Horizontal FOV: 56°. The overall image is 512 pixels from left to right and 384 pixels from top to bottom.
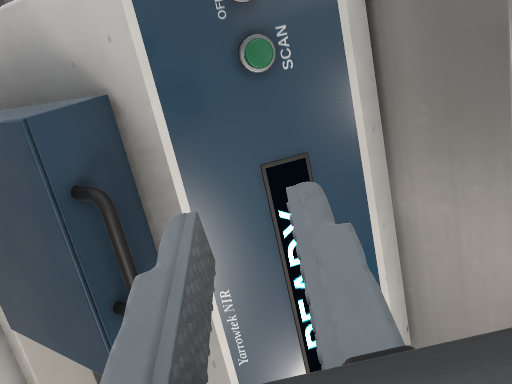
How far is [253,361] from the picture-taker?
1.263ft

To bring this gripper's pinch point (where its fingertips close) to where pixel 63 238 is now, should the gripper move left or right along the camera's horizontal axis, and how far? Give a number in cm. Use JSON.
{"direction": "left", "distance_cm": 12.4}

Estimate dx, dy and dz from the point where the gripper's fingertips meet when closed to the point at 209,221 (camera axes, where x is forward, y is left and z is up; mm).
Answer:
(192, 31, -11)

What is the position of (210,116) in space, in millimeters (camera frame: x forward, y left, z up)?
(324, 30, 51)

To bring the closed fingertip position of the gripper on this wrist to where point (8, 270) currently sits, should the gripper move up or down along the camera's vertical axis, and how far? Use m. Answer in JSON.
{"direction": "down", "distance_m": 0.055}

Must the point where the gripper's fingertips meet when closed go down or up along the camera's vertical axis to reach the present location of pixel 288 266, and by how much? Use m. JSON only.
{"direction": "down", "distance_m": 0.046}

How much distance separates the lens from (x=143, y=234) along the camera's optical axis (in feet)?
1.193

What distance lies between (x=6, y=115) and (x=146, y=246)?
0.458ft

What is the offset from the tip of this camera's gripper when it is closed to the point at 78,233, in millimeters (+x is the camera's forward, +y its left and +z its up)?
(170, 116, -17)

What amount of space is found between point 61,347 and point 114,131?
0.190 meters

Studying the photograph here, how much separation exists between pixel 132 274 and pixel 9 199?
111 millimetres

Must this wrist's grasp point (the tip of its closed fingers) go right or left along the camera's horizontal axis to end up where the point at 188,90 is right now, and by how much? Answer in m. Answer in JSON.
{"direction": "left", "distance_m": 0.042}

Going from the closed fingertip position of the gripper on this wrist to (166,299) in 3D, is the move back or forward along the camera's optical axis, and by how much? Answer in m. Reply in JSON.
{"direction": "back", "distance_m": 0.043}

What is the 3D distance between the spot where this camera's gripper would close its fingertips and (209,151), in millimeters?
185

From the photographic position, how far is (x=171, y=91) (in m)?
0.315

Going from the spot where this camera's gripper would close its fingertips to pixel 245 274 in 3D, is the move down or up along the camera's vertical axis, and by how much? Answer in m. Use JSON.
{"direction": "down", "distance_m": 0.051}

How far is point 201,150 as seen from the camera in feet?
1.081

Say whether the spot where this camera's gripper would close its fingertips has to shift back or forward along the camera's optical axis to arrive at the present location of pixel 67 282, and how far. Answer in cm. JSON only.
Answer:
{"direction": "forward", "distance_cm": 18.7}

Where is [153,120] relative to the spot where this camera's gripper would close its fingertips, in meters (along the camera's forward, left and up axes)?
(0.167, 0.066, 0.058)

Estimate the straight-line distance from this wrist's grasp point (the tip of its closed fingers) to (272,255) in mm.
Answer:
214
